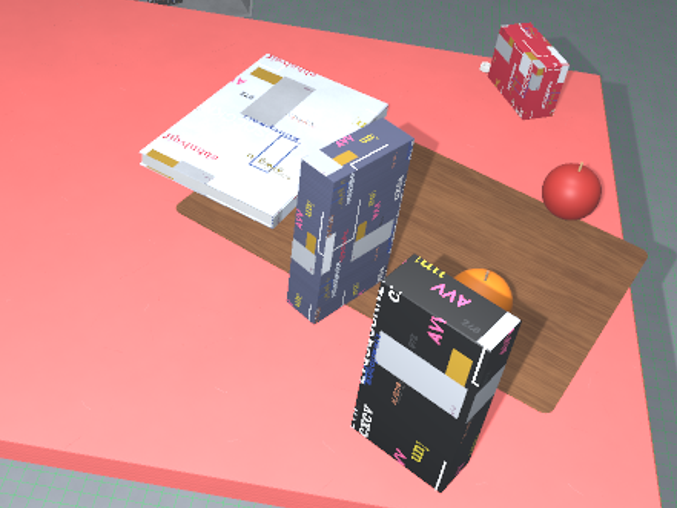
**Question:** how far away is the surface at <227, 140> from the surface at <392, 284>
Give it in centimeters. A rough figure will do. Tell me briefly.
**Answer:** It's about 41cm.

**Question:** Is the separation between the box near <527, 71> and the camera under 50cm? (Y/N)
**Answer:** N

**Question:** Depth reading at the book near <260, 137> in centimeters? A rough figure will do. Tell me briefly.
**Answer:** The camera is 99cm from the book near <260, 137>.

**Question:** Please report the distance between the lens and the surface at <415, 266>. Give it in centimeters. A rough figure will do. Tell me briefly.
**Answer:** Estimated at 65cm.

